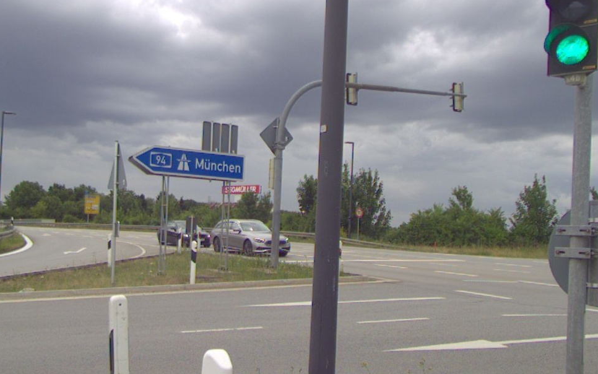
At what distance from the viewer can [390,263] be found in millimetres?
21176

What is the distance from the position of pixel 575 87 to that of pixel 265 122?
49.3ft

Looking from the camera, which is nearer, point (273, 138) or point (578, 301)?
point (578, 301)

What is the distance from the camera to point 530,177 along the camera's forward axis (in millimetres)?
45040

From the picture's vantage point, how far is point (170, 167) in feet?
55.7

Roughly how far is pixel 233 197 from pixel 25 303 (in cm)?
5653

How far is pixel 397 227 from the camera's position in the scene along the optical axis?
46306 millimetres

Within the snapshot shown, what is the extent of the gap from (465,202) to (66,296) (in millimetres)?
38616

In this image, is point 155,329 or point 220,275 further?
point 220,275

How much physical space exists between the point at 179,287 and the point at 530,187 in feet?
120

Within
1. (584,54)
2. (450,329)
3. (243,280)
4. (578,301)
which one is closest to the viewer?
(584,54)

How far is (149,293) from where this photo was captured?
38.6 feet

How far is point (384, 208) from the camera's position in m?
49.9

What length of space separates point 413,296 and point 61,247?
711 inches

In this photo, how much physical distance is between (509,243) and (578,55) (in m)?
35.2

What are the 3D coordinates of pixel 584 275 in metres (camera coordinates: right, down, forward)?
(2.02, 0.62, 4.70)

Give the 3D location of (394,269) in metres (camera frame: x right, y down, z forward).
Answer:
(2.84, 2.40, 18.95)

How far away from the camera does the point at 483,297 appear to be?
12.8 m

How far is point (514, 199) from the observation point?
45333mm

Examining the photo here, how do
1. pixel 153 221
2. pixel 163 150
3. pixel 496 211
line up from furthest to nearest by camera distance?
pixel 153 221 > pixel 496 211 > pixel 163 150

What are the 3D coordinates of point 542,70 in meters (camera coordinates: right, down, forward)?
(1.65, -0.76, 4.55)

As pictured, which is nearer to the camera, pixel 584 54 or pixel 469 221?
pixel 584 54

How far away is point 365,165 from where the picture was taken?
164 ft
